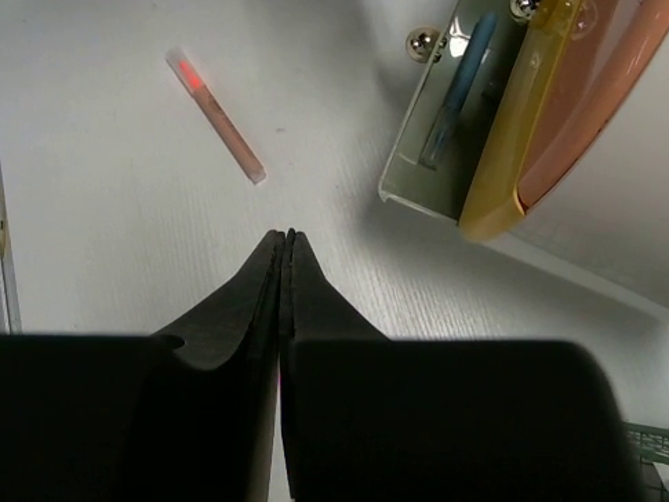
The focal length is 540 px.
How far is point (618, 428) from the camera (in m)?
0.032
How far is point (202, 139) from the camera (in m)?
0.390
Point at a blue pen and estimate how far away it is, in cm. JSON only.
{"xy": [466, 72], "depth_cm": 34.4}
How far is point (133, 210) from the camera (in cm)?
37.9
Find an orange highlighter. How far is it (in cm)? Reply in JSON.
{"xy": [175, 58], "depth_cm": 40.1}
